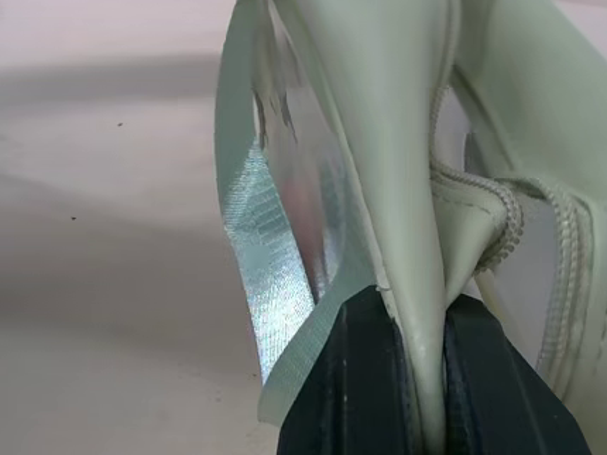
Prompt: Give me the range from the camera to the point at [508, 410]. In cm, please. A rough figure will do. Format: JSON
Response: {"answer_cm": 6}

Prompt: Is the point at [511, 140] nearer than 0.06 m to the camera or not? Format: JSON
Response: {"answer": false}

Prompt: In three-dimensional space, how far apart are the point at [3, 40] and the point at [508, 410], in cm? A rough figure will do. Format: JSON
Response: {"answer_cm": 52}

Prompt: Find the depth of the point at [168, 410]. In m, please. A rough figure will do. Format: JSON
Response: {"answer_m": 0.22}

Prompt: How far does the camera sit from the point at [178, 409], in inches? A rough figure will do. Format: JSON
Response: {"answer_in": 9}

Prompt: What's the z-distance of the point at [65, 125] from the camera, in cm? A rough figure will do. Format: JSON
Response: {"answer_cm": 38}

